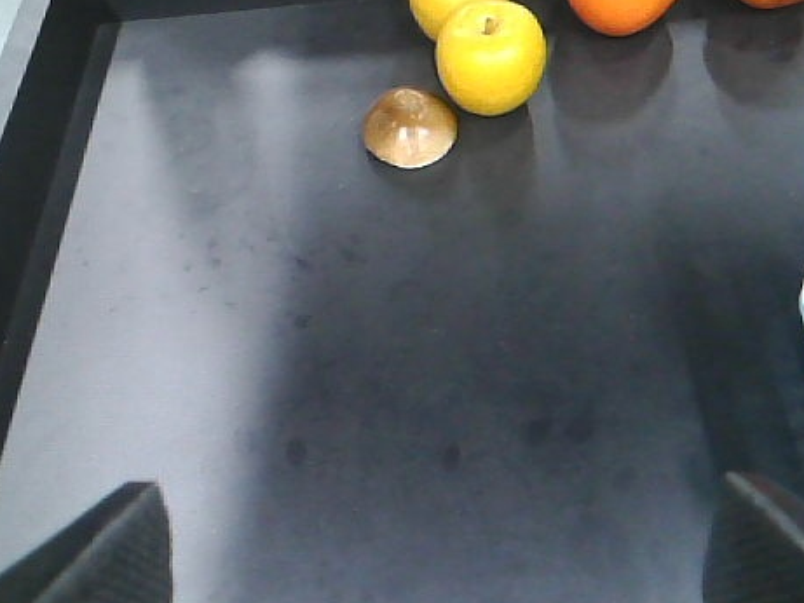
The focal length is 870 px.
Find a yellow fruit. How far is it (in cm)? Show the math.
Position in the image: (490, 47)
Edges: (490, 0), (490, 115)
Span in pixels = 115 - 0 = 115 px
Real span: about 8.0 cm
Distance from the camera = focal length * real span / span in pixels = 870 * 8.0 / 115 = 60.5 cm
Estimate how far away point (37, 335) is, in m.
0.56
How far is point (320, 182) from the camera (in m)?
0.63
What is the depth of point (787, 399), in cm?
49.8
